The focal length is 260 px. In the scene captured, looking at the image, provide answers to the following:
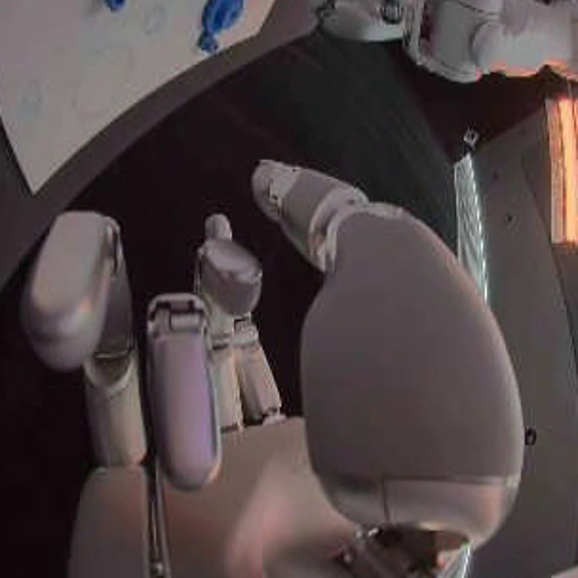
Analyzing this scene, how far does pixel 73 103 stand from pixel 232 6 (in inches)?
7.23

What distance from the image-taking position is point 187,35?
0.205 meters

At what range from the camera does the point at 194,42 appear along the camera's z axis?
0.228 meters

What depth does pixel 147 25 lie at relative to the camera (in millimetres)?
148

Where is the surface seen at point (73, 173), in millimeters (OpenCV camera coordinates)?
(-241, -100, 213)

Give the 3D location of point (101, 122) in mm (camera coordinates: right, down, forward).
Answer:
(-180, -126, 186)

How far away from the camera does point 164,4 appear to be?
0.476 feet

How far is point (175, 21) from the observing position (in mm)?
174

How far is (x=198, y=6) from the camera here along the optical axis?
7.17 inches

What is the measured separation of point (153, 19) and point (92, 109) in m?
0.081

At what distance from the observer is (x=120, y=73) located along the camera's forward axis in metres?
0.163

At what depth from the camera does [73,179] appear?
0.217 meters

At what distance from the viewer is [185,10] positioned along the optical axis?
0.562ft

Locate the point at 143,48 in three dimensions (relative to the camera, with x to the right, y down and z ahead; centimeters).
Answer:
(-12.9, -17.0, 16.6)
